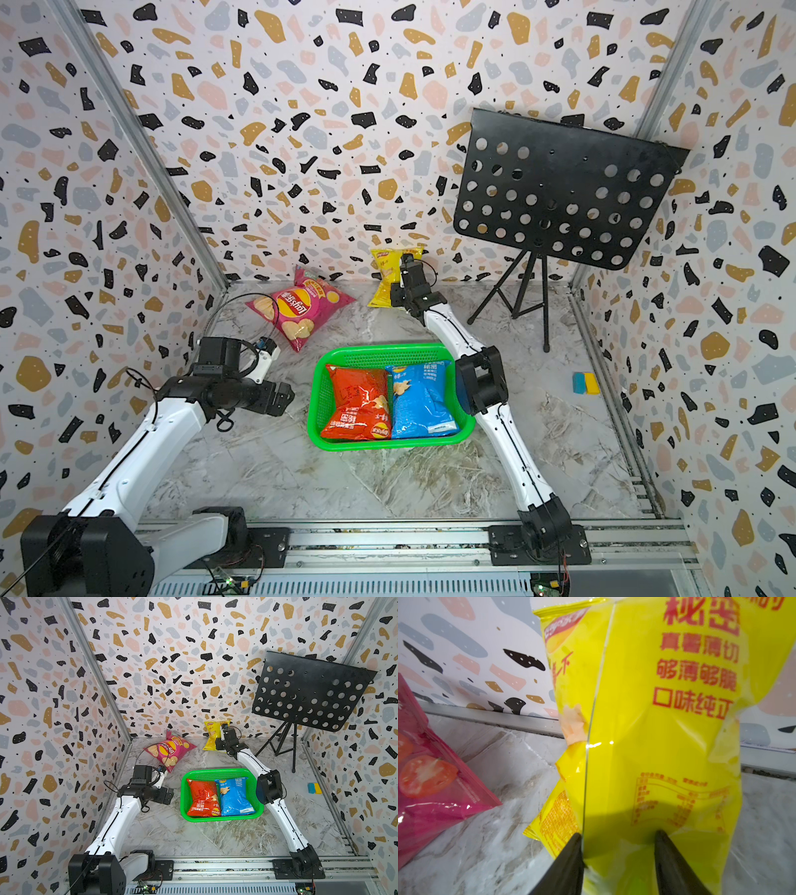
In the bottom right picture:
Would the tool's pointing direction hit within 40 mm of the small glossy yellow chip bag at (x=655, y=726)? Answer yes or no.
Answer:
No.
